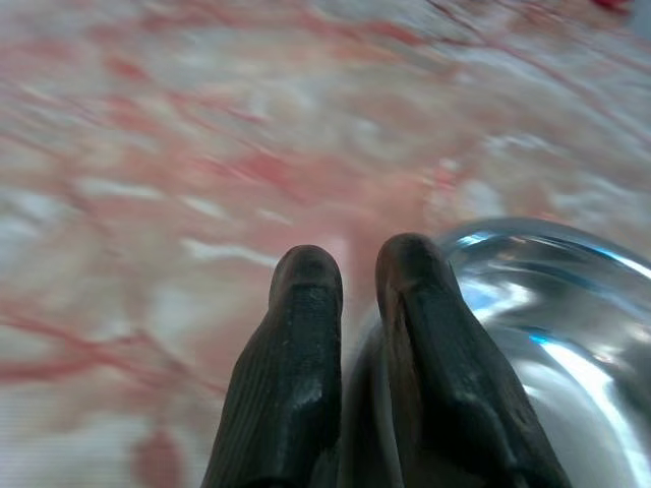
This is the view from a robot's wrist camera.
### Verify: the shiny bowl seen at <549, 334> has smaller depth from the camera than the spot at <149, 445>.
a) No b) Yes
a) No

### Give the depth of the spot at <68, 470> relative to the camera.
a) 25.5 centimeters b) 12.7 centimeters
b) 12.7 centimeters

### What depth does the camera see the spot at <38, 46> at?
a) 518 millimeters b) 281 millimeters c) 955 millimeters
b) 281 millimeters

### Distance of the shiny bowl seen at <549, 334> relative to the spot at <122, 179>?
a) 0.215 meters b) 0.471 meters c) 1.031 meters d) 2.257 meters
a) 0.215 meters

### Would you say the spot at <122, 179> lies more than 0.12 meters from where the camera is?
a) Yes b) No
a) Yes

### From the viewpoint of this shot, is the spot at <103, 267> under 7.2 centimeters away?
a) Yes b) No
b) No

